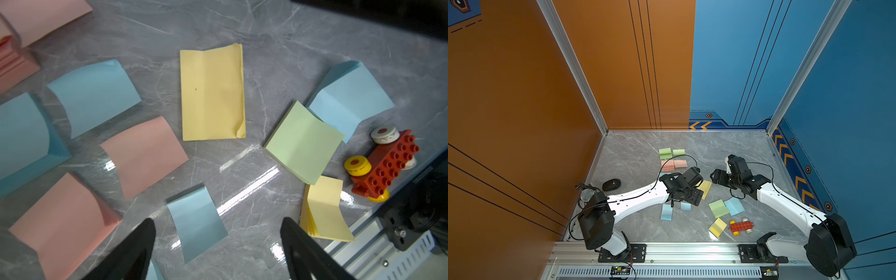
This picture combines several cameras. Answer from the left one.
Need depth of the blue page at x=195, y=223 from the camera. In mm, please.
around 187 millimeters
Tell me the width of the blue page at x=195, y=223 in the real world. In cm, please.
around 5.2 centimeters
